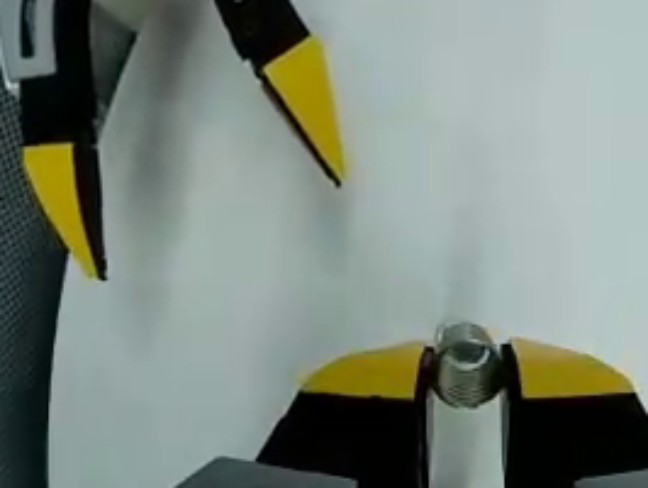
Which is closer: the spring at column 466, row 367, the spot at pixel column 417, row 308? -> the spring at column 466, row 367
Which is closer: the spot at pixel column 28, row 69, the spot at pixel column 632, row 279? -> the spot at pixel column 28, row 69
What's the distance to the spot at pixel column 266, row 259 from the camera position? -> 23.6 cm
